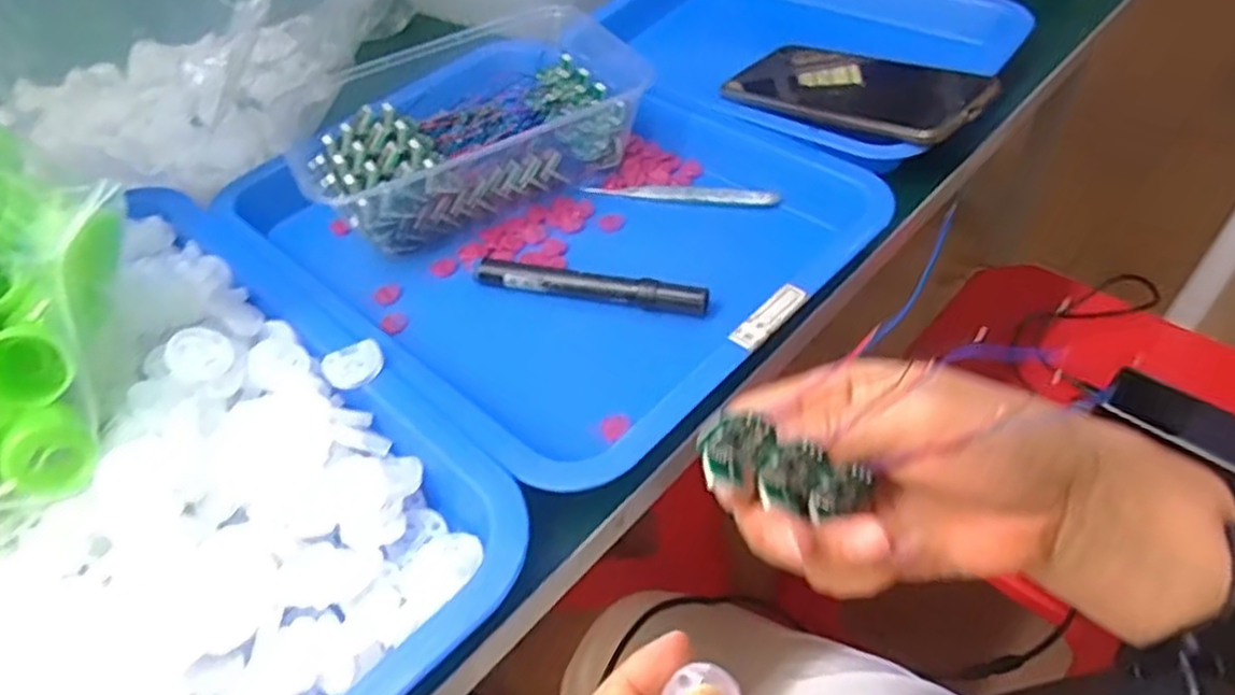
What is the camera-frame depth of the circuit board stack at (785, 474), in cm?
25.7
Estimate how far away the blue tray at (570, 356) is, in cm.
46.2
